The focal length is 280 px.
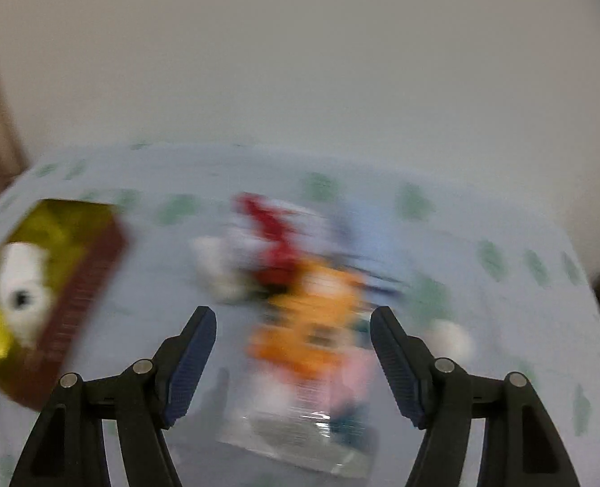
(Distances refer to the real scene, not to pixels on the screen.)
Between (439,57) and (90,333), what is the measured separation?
0.494 meters

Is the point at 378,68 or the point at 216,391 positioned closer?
the point at 216,391

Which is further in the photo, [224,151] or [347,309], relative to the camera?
[224,151]

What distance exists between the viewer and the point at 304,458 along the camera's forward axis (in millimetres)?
130

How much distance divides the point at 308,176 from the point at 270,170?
0.052 m

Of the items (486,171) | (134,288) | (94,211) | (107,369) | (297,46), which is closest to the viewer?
(107,369)

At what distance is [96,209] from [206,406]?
24.5 cm

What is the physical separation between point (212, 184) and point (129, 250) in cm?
13.8

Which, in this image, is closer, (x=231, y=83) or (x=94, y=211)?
(x=94, y=211)

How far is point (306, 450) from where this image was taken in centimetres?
13.2

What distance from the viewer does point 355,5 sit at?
23.5cm

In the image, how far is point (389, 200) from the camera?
13.12 inches

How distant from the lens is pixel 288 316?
0.524 feet

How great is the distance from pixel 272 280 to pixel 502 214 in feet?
1.184

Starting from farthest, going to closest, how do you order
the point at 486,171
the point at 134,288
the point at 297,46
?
the point at 486,171 > the point at 297,46 > the point at 134,288

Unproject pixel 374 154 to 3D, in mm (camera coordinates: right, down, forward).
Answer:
(109, -129, 379)

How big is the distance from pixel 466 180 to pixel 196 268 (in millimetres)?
397

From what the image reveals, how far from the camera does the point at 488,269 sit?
26.7 centimetres

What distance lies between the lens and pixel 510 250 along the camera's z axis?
28.9cm

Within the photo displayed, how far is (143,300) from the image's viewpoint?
0.737 feet

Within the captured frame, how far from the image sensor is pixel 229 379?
186 millimetres

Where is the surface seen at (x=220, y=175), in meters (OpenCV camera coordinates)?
(-0.108, -0.093, 0.357)

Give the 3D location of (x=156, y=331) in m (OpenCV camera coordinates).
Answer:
(-0.122, 0.076, 0.205)
